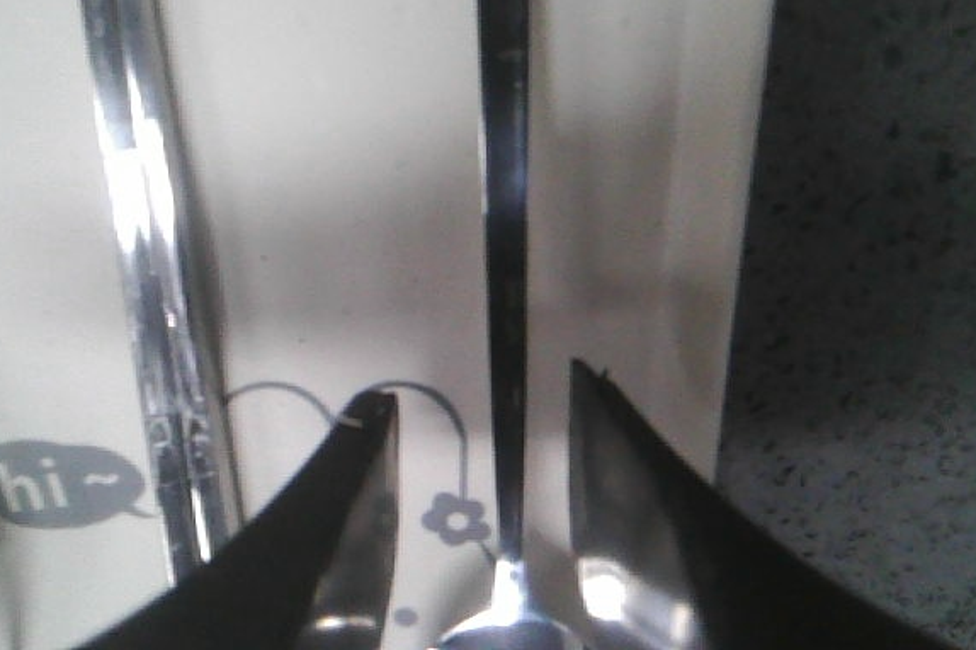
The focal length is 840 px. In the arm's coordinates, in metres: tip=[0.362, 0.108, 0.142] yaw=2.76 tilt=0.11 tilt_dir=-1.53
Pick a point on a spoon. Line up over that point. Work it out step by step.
Spoon: at (514, 623)
Spot straight below the gripper: (498, 371)
Offset right in the picture ≈ 0.002 m
Offset up in the picture ≈ -0.048 m
Picture right, in the arm's axes = (cos(yaw), sin(yaw)) = (cos(2.76), sin(2.76)) = (-0.928, 0.372)
Picture up, in the arm's axes = (-sin(yaw), cos(yaw)) = (-0.372, -0.928)
Move = offset right · picture right + offset up · picture up = 0.002 · (-0.928, 0.372) + (-0.048) · (-0.372, -0.928) = (0.016, 0.045) m
New position = tip + move = (0.362, 0.108) + (0.016, 0.045) = (0.378, 0.153) m
Distance to move = √(0.016² + 0.045²) = 0.048 m
Lined up before the move (within 0.02 m)? 0.048 ≥ 0.02, so no
